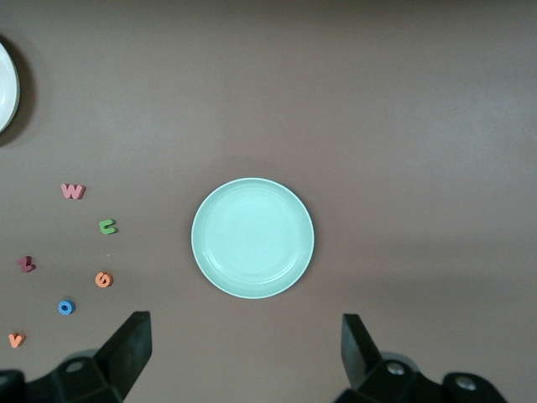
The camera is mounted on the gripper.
In gripper-forward terms, how far away is the plate near (252, 227) from the tips? [millimeters] Use a full sentence.
=> Only counting the approach direction, the plate near (252, 227) is forward of the fingertip plane by 378 mm.
Verify: TCP axis passes within 10 mm of the plate near (252, 227).
=> No
